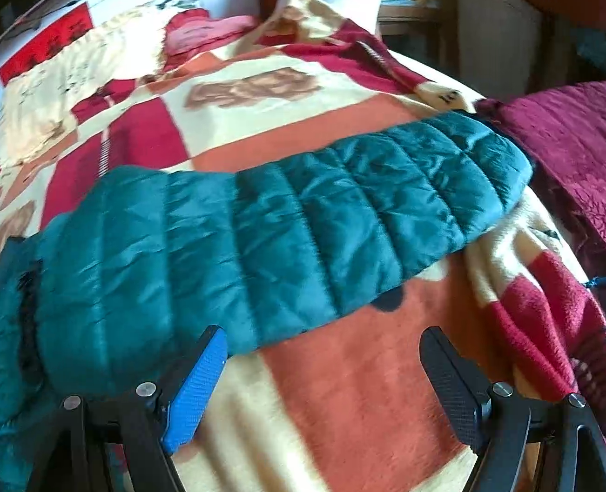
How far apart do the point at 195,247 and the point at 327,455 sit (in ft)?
0.471

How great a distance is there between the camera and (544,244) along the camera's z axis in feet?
0.501

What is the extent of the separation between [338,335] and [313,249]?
0.181ft

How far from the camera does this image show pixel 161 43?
0.734 meters

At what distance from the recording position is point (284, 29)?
0.527 meters

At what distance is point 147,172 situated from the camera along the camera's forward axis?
194 millimetres

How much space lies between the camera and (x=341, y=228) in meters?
0.183

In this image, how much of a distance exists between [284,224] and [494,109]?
34.7cm

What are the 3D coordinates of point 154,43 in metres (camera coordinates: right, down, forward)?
(-0.535, -0.718, 0.726)

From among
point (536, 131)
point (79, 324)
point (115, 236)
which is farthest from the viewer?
point (536, 131)

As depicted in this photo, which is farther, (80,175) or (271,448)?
(80,175)

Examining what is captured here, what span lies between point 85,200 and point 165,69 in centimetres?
73.1

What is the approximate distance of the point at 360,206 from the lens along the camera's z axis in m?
0.193

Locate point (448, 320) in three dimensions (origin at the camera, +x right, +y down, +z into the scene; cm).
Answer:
(9.3, 4.7, 16.2)

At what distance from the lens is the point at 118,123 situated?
1.390 feet

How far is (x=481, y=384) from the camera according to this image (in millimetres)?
65

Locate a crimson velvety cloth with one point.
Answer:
[605,156]

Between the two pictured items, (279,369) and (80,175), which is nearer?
(279,369)
